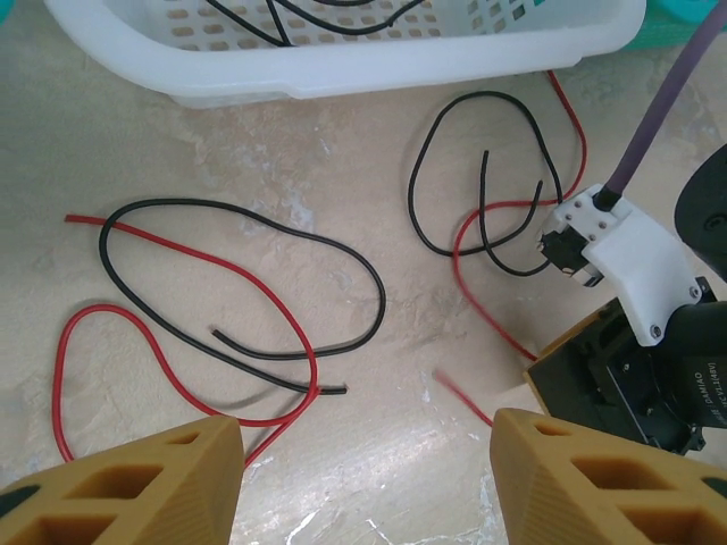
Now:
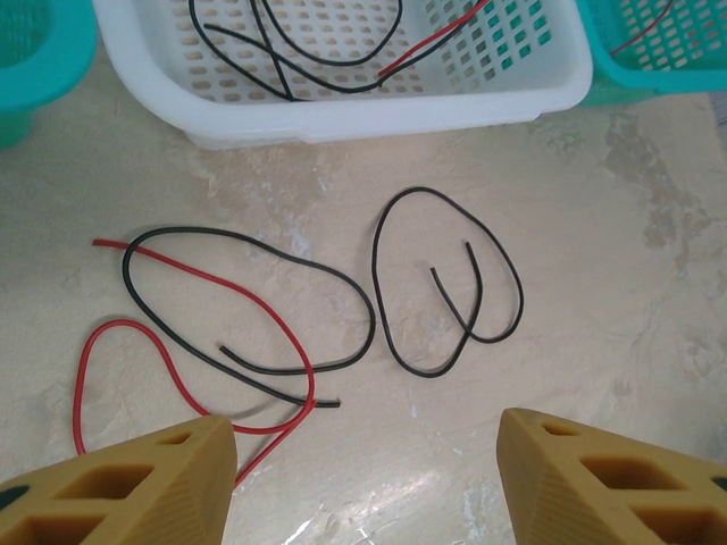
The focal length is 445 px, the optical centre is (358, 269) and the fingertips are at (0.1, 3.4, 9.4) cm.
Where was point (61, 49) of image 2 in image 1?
out of view
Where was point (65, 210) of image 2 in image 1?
[31, 182]
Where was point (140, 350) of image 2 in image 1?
[124, 337]
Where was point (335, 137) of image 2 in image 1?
[332, 91]
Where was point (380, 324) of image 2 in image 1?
[391, 302]
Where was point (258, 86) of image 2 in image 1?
[248, 32]
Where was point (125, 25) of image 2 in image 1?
out of view
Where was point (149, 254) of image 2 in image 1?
[129, 231]
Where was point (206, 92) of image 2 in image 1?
[188, 40]
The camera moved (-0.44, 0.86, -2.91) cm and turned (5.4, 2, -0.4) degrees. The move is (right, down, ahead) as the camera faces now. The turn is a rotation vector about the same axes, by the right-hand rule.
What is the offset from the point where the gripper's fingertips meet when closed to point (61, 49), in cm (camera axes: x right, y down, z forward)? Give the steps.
Same point in image 1: out of view, so can't triangulate
Depth by eye ≈ 14.3 cm
Right of the camera ≈ -9.7 cm
Down from the camera ≈ -7.2 cm
From the fingertips = (right, down, depth) − fingertips = (-9.7, -7.2, 14.3) − (0.1, 3.4, 9.4) = (-9.8, -10.6, 4.9) cm
Would closing now pinch that exact spot? no
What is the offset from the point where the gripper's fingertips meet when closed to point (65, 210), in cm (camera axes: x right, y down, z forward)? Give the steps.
Same point in image 1: (31, 182)
Lens distortion: small
Corrected for the turn = (31, 182) rotated by (-5.4, -2, 0.4) degrees = (12, 221)
Parallax in x = 12 − 65 = -53 px
Pixels from centre = 12 − 358 = -346 px
Depth = (focal length × move right − pixels from centre × move ahead) ÷ parallax = (445 × (-0.44) − (-346) × (-2.91)) ÷ (-53) = (-195.8 − 1006.86) ÷ (-53) = -1202.66 ÷ (-53) = 22.7 cm
Right of the camera ≈ -15.2 cm
Down from the camera ≈ -3.1 cm
From the fingertips = (right, down, depth) − fingertips = (-15.2, -3.1, 22.7) − (0.1, 3.4, 9.4) = (-15.3, -6.5, 13.3) cm
Would closing now pinch that exact spot? no
